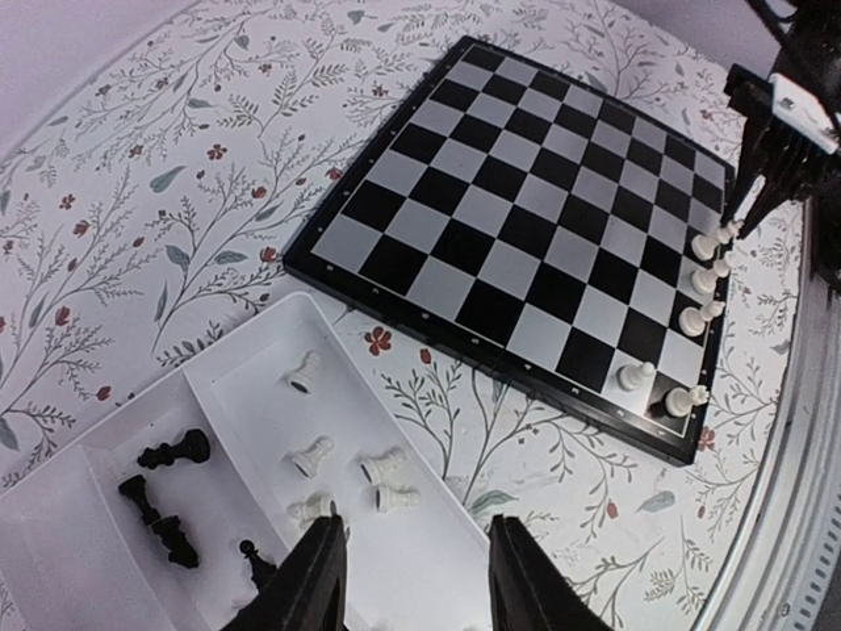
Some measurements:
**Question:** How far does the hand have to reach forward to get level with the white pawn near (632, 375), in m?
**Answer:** 0.138 m.

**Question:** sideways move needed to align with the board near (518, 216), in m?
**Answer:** 0.065 m right.

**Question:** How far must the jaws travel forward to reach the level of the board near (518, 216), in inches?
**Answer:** 8.7 in.

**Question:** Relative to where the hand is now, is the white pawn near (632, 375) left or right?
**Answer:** Right.

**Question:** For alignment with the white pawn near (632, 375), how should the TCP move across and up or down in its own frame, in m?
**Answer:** 0.125 m right, then 0.051 m down.

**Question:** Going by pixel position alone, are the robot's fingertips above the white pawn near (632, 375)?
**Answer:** No.

